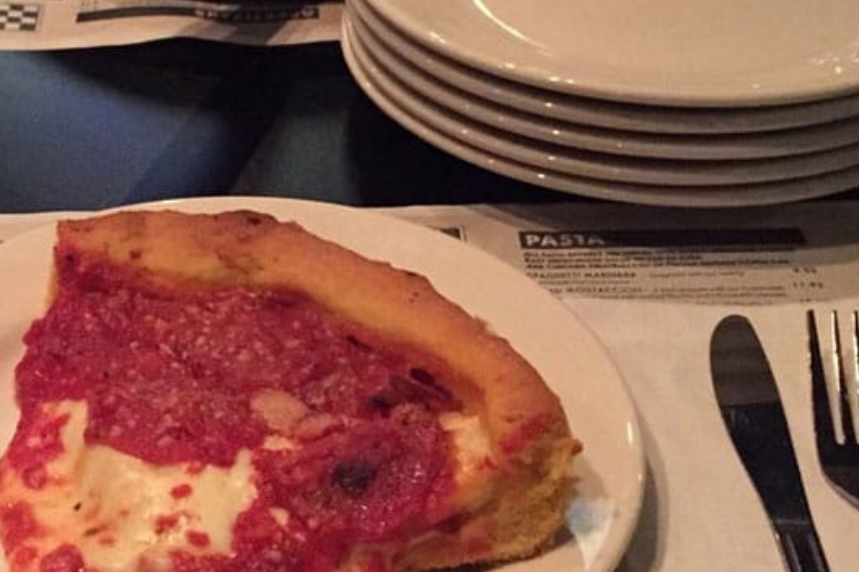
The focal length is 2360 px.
Ranking the surface at (250, 116) and the deep dish pizza slice at pixel (258, 440) by distance from the camera, which comes out farther? Reply in plain English. Ranking the surface at (250, 116) and the deep dish pizza slice at pixel (258, 440) by depth, the farther comes out as the surface at (250, 116).
I'd like the distance from the camera to the surface at (827, 222). Reply in plain English. Looking through the camera, the surface at (827, 222) is about 769 millimetres away.
Length of the straight line joining the deep dish pizza slice at pixel (258, 440) and the surface at (250, 116)? Reply in plain English. Taking depth into account, the deep dish pizza slice at pixel (258, 440) and the surface at (250, 116) are 237 millimetres apart.
How far does the camera sit from the surface at (819, 418)? Reply in plain English. The picture puts the surface at (819, 418) at a depth of 673 millimetres.
I need to know if the surface at (339, 299) is closer than 300 millimetres to the camera. no
